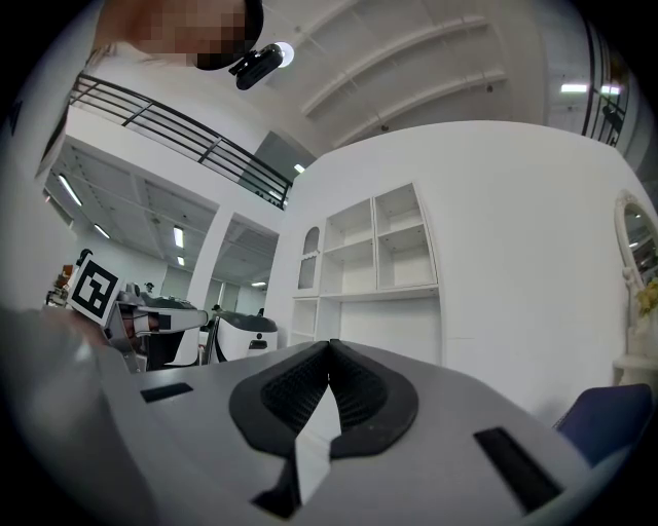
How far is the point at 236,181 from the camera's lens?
6.936ft

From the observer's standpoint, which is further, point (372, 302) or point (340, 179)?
point (340, 179)

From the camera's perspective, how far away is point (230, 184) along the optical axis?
1.81 m

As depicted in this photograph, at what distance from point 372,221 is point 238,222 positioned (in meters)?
2.17

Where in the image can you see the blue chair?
(606, 416)

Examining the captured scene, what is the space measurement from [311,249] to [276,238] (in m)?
1.44

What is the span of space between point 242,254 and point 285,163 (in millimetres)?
2662

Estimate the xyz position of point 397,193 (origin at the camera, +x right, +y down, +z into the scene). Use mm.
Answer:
(418, -441, 878)

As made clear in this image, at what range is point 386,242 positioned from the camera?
2.875ft

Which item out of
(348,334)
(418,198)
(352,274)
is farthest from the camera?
(352,274)

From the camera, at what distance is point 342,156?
73.05 inches

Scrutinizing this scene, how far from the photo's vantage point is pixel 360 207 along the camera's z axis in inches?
41.31

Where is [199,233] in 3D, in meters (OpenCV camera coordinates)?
(-2.647, -0.622, 2.594)

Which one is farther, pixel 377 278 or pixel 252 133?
pixel 252 133

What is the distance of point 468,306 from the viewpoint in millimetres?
607

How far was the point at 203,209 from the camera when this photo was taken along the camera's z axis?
6.666 feet

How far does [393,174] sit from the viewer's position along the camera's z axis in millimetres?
1182

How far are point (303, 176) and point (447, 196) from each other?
2.33 metres
